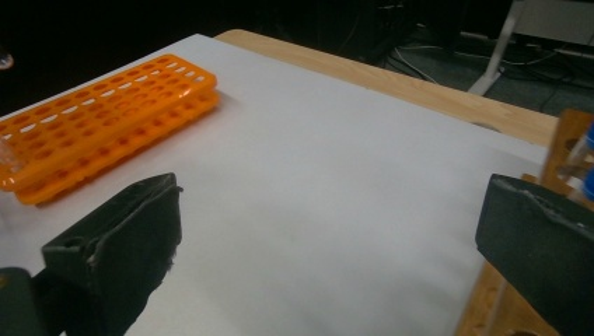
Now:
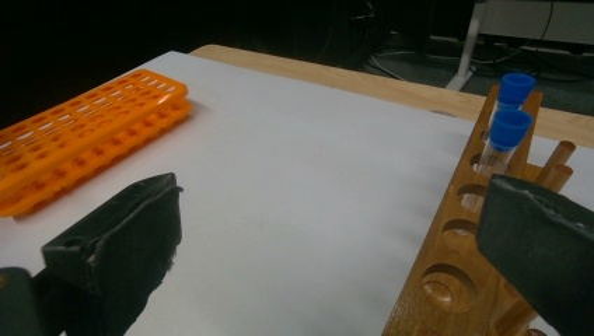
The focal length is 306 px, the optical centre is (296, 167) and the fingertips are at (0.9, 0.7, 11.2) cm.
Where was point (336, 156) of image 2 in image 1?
[371, 166]
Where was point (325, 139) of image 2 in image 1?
[359, 146]
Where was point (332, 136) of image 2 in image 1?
[367, 143]
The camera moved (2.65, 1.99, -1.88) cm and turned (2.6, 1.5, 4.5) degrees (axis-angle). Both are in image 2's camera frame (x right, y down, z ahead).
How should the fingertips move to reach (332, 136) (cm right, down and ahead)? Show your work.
In image 1: (367, 143)
Lens distortion: small
With the camera's turn undone = (367, 143) rotated by (-2.6, -1.5, -4.5) degrees = (357, 152)
Disparity in x = 357 - 332 = 25 px
Pixels from centre = 357 - 296 = 61 px
Depth = (focal length · move right - pixels from centre · move ahead) / disparity = (306 · 2.65 - 61 · (-1.88)) / 25 = (810.9 - (-114.68)) / 25 = 925.58 / 25 = 37.0 cm
Right of the camera = (x - centre x) · depth / focal length = (332 - 296) · 37.0 / 306 = 4.4 cm
Down from the camera = (y - centre y) · depth / focal length = (136 - 167) · 37.0 / 306 = -3.7 cm
From the fingertips = (right, down, depth) - fingertips = (4.4, -3.7, 37.0) - (0.9, 0.7, 11.2) = (3.5, -4.4, 25.8) cm
Would the fingertips close on that exact spot? no
